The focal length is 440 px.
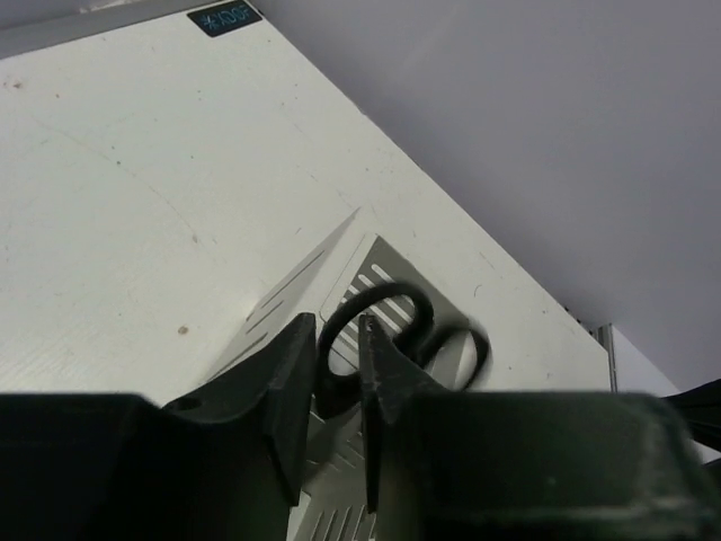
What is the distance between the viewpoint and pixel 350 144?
513 mm

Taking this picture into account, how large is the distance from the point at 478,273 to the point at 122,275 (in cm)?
39.6

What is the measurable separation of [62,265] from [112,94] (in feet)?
0.527

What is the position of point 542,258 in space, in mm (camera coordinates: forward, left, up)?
(671, -290, 24)

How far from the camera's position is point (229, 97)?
0.427 m

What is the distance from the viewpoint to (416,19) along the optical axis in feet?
1.747

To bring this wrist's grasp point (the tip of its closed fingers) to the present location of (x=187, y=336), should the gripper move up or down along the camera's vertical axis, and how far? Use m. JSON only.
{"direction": "down", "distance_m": 0.024}

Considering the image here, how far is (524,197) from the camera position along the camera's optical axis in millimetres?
624

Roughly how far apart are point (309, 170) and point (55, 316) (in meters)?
0.265

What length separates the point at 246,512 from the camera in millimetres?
73

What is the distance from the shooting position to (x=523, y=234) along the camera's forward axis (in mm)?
659

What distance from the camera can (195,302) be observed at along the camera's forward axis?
0.998 feet

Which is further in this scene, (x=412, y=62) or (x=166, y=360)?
(x=412, y=62)

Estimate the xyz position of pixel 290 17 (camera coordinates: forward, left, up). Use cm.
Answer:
(58.0, 8.2, 34.0)

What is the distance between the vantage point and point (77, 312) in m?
0.256

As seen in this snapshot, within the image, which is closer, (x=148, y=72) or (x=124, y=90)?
(x=124, y=90)

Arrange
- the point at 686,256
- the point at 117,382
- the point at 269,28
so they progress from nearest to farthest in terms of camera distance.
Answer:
the point at 117,382
the point at 269,28
the point at 686,256

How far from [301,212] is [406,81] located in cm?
28.7

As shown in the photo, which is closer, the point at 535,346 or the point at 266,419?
the point at 266,419

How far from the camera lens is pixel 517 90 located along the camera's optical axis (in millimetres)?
542

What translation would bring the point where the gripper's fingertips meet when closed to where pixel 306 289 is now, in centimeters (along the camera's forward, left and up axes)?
(4.5, 1.4, 1.0)

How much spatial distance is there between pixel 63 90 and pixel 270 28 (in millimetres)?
291

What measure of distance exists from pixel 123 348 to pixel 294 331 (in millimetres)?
183

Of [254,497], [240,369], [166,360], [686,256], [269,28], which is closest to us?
[254,497]

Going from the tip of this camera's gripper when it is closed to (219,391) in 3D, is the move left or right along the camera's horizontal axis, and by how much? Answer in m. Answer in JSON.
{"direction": "left", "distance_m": 0.019}

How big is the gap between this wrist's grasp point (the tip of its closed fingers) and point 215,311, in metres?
0.184

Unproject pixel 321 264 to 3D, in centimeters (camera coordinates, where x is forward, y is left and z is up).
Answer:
(20.9, 1.4, 0.5)
